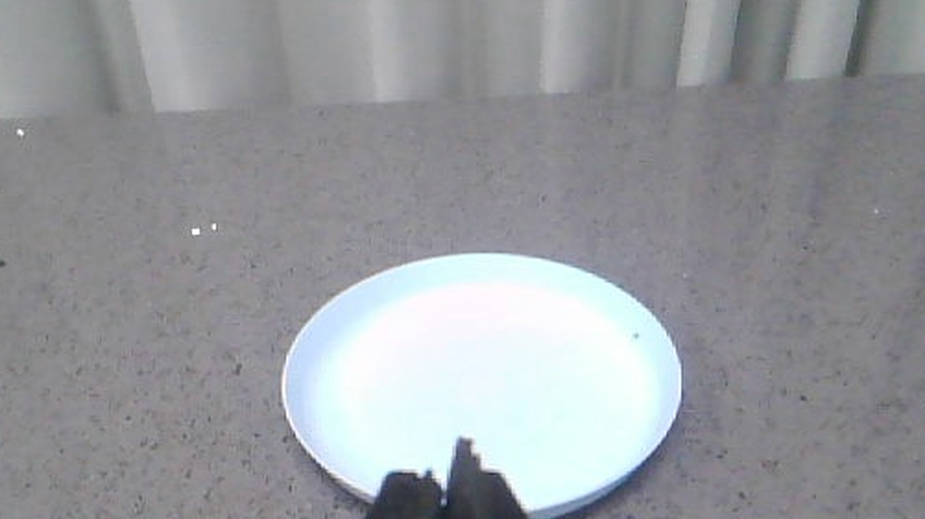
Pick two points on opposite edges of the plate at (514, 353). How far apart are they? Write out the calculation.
Physical span ≈ 18.5 cm
Edge pixels: (286, 358), (678, 406)
Apparent span = √((678 - 286)² + (406 - 358)²) = 395 px
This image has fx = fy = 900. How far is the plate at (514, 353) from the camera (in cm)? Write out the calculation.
Depth = focal length · physical span / apparent span = 900 · 18.5 / 395 = 42.2 cm
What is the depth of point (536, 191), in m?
0.59
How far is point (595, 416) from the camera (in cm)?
42.3
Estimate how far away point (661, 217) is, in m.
0.56
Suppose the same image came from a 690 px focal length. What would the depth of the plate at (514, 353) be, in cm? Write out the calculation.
Depth = focal length · physical span / apparent span = 690 · 18.5 / 395 = 32.3 cm
